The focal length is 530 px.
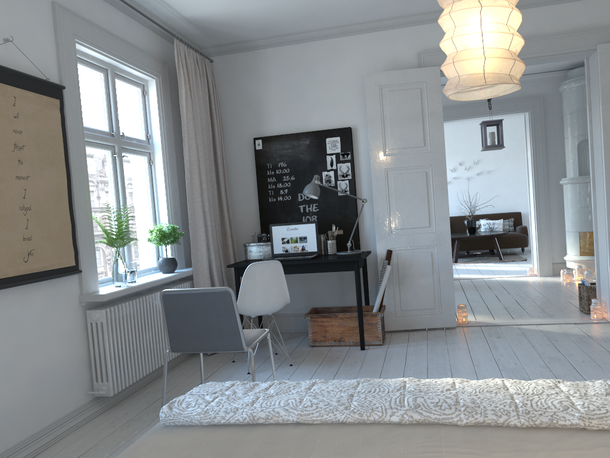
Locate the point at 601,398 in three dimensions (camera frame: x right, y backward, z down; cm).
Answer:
(79, -140, 42)

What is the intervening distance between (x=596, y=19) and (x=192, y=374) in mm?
4384

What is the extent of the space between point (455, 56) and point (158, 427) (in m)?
1.77

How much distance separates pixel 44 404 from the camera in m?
2.91

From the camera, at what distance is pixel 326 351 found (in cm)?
435

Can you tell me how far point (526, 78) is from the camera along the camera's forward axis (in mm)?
7298

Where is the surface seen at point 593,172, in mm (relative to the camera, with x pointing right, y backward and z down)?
(2593, -4755, -599)

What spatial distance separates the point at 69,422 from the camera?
10.0 feet

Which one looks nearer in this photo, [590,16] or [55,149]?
[55,149]

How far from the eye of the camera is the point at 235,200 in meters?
5.24

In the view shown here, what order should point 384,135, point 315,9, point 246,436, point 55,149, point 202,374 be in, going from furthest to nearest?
1. point 384,135
2. point 315,9
3. point 202,374
4. point 55,149
5. point 246,436

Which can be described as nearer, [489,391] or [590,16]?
[489,391]

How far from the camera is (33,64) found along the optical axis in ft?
9.84

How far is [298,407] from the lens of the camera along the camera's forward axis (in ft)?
4.90

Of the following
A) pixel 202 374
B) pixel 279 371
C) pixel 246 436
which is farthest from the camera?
pixel 279 371

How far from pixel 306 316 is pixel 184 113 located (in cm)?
198

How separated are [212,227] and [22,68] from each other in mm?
2105

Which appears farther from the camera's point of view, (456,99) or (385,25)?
(385,25)

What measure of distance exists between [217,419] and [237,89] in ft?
13.6

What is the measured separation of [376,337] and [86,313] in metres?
2.28

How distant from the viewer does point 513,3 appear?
84.2 inches

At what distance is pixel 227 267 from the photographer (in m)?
4.47

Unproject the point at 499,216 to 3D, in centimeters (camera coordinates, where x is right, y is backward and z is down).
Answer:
(408, -1109, -46)
